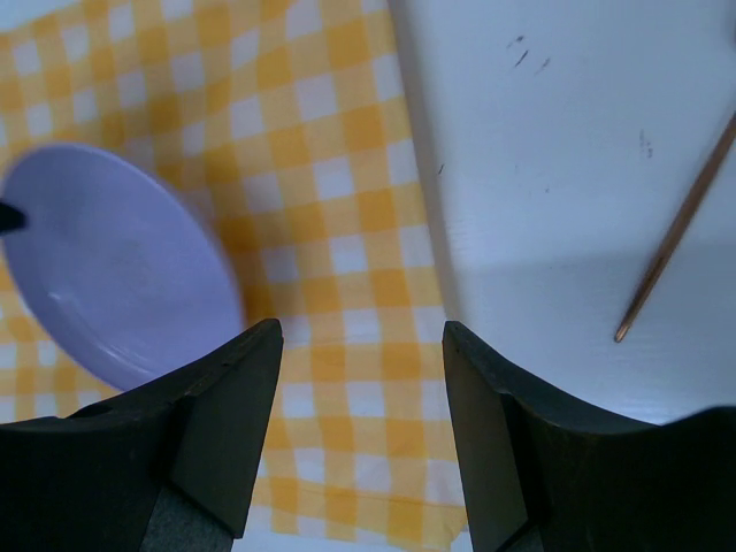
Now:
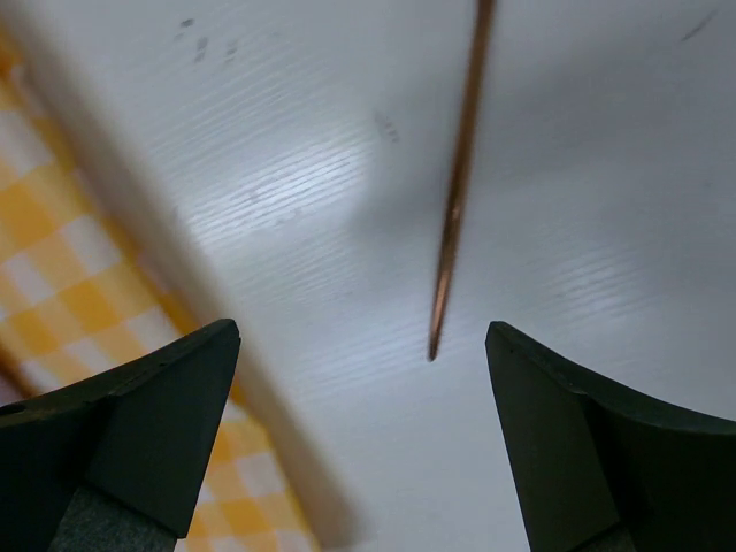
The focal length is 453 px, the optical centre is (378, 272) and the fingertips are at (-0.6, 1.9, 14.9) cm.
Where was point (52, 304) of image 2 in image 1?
[346, 201]
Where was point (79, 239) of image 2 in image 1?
[398, 155]
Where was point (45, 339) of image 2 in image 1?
[312, 230]
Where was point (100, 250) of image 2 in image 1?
[408, 167]
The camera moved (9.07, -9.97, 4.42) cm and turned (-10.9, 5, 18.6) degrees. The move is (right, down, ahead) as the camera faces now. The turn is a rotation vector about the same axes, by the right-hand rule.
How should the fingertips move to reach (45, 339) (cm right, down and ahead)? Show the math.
In image 1: (312, 230)
Lens distortion: small
Without the rotation = (312, 230) rotated by (10.9, -5, -18.6) degrees = (244, 172)
Disparity in x = 244 - 45 = 199 px
Pixels from centre = 244 - 378 = -134 px
Depth = (focal length * move right - pixels from centre * move ahead) / disparity = (453 * 9.07 - (-134) * 4.42) / 199 = (4108.71 - (-592.28)) / 199 = 4700.99 / 199 = 23.6 cm
Right of the camera: about -17.6 cm
Down from the camera: about 3.5 cm
From the fingertips = (right, down, depth) - fingertips = (-17.6, 3.5, 23.6) - (-0.6, 1.9, 14.9) = (-17.0, 1.6, 8.7) cm
Is that point where the fingertips would close? no
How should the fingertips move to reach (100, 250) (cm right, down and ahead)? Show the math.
In image 1: (408, 167)
Lens distortion: small
Without the rotation = (408, 167) rotated by (10.9, -5, -18.6) degrees = (318, 74)
Disparity in x = 318 - 100 = 218 px
Pixels from centre = 318 - 378 = -60 px
Depth = (focal length * move right - pixels from centre * move ahead) / disparity = (453 * 9.07 - (-60) * 4.42) / 218 = (4108.71 - (-265.2)) / 218 = 4373.91 / 218 = 20.1 cm
Right of the camera: about -12.5 cm
Down from the camera: about -1.0 cm
From the fingertips = (right, down, depth) - fingertips = (-12.5, -1.0, 20.1) - (-0.6, 1.9, 14.9) = (-11.9, -2.9, 5.2) cm
Is that point where the fingertips would close? no
